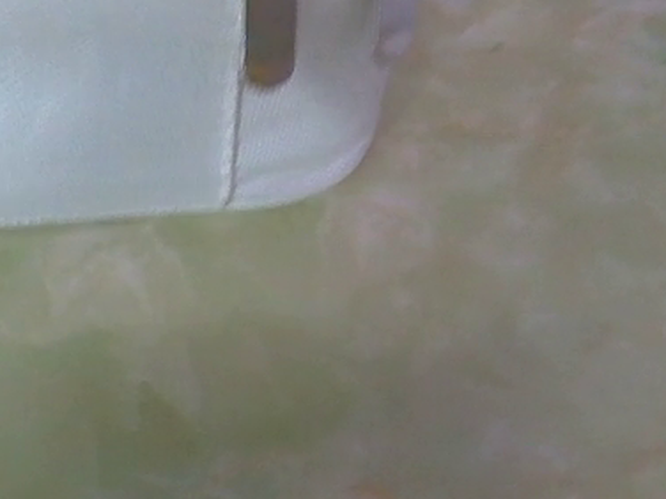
> Could you estimate how far the spot at pixel column 445, row 46 is from the camera? Measure in cm.
around 24.3 centimeters
> From where this photo was taken, how far away is the spot at pixel column 431, row 140? Measure in cm.
around 21.7 centimeters
> Let me know the depth of the spot at pixel column 232, row 453. Measure in cm.
around 15.2 centimeters
> Could you estimate how far the spot at pixel column 534, row 361 is from the camera? Measure in cm.
around 17.9 centimeters
> depth from camera for the spot at pixel column 581, row 195
Measure in cm.
around 21.5 centimeters
